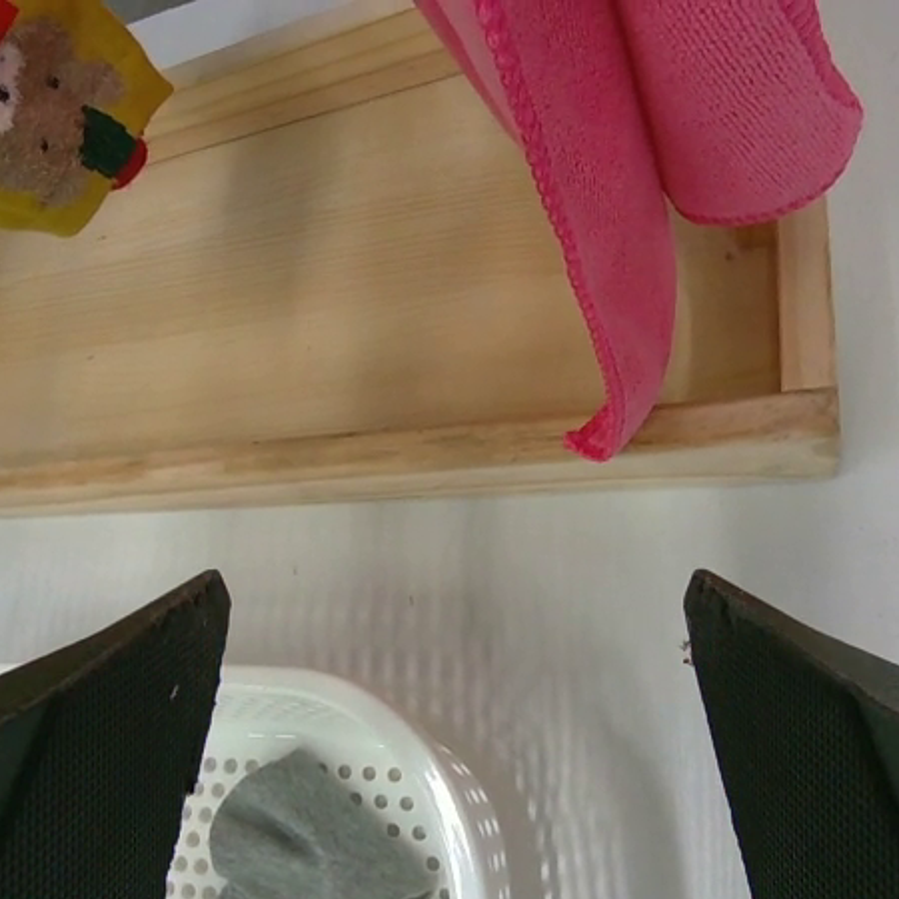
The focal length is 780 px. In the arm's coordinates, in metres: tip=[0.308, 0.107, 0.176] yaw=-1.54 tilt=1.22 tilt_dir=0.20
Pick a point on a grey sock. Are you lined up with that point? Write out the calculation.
Grey sock: at (322, 888)
Where the gripper would land, going straight down: (641, 659)
Offset right in the picture ≈ -0.125 m
Offset up in the picture ≈ -0.082 m
Picture right, in the arm's axes = (cos(yaw), sin(yaw)) = (cos(-1.54), sin(-1.54)) = (0.031, -1.000)
Picture up, in the arm's axes = (-sin(yaw), cos(yaw)) = (1.000, 0.031)
Move = offset right * picture right + offset up * picture up = -0.125 * (0.031, -1.000) + (-0.082) * (1.000, 0.031) = (-0.086, 0.122) m
New position = tip + move = (0.308, 0.107) + (-0.086, 0.122) = (0.222, 0.229) m
Distance to move = sqrt((-0.086)^2 + 0.122^2) = 0.149 m
Lined up (within 0.02 m)? 0.149 >= 0.02, so no
